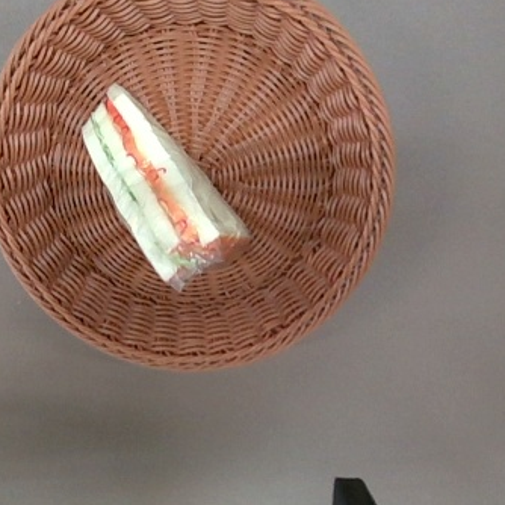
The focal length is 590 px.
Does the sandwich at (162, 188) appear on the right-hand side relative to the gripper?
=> No.
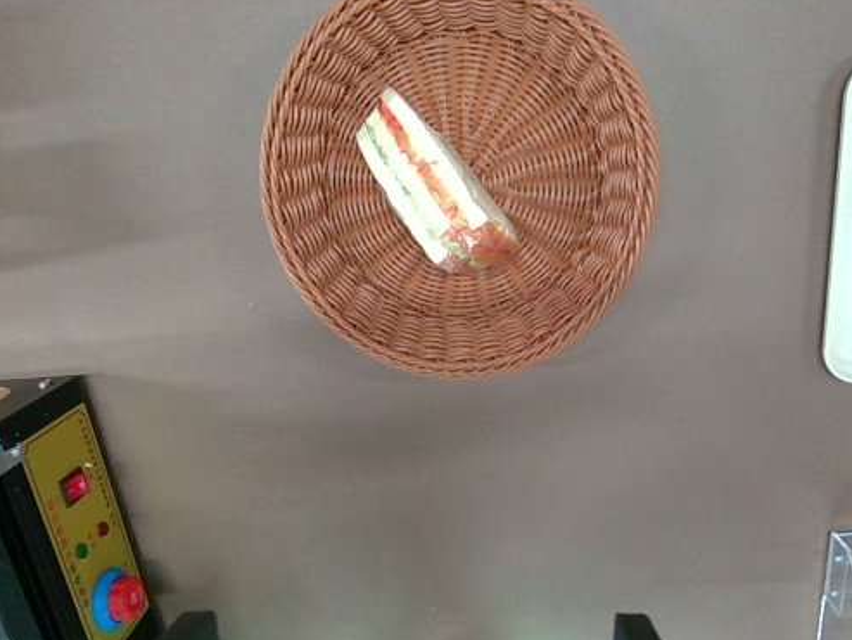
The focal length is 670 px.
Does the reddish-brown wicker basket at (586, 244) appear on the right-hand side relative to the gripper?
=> Yes.
